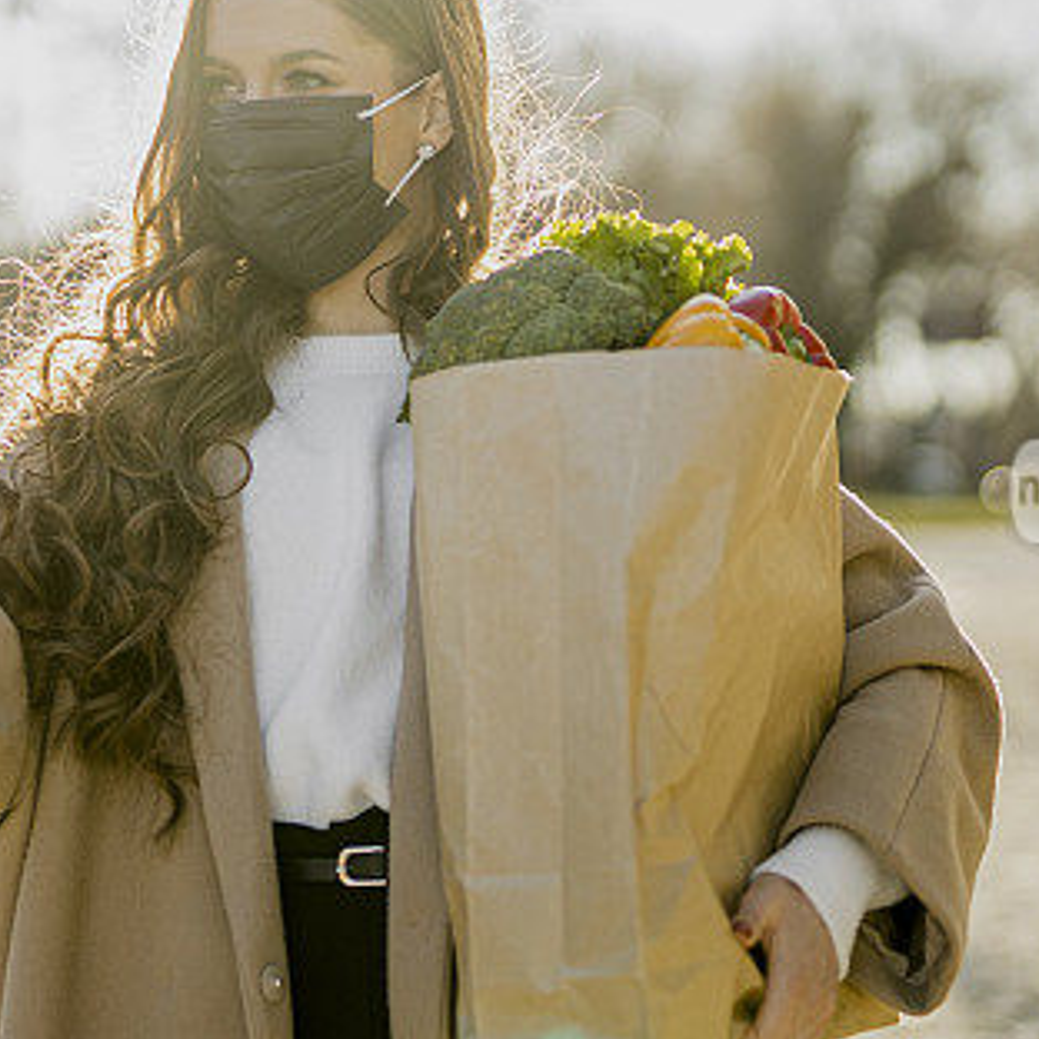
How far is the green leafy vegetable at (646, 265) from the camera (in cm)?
179.4
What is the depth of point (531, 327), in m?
1.694
